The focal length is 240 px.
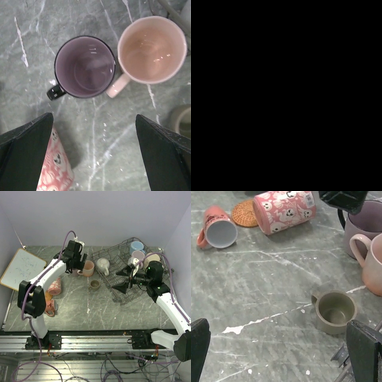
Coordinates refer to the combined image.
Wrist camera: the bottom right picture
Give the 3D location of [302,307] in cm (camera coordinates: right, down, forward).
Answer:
(3.1, 3.9, 44.6)

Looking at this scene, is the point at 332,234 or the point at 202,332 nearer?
the point at 202,332

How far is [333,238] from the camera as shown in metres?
0.538

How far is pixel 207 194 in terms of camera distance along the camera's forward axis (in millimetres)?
652

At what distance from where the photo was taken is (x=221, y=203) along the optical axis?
0.628m

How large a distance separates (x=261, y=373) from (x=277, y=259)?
23.9 cm

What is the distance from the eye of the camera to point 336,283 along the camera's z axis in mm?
471

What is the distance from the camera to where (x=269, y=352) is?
40.2cm

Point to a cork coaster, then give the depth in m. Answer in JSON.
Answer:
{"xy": [245, 212], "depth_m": 0.593}

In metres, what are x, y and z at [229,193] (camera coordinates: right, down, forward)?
(-0.153, -0.253, 0.650)

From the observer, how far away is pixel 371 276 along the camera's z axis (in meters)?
0.422

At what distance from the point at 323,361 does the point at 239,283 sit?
8.83 inches

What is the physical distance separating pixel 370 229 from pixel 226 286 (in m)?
0.323

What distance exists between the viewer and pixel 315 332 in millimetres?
418

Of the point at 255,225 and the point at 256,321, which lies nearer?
the point at 256,321

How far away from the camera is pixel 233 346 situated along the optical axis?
41.2 cm

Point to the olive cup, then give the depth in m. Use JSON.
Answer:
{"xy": [335, 311], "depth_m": 0.425}

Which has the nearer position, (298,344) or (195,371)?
(195,371)

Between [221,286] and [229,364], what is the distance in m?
0.162
